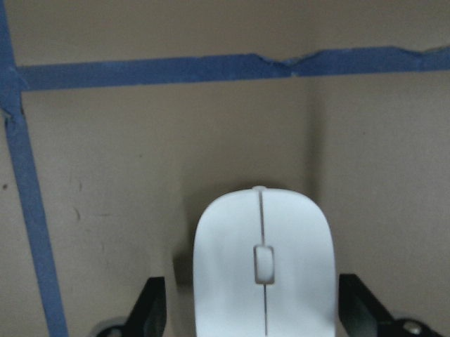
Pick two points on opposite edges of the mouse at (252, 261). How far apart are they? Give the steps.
True size ≈ 5.7 cm
Edges: (193, 261), (334, 261)
Size in the image = 334 - 193 = 141 px
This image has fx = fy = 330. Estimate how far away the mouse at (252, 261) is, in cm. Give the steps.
Distance from the camera = focal length · true size / size in the image = 330 · 5.7 / 141 = 13.3 cm
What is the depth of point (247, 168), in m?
0.141
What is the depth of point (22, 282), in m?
0.158
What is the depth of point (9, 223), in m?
0.150
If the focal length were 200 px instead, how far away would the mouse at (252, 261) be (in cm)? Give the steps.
Distance from the camera = focal length · true size / size in the image = 200 · 5.7 / 141 = 8.1 cm
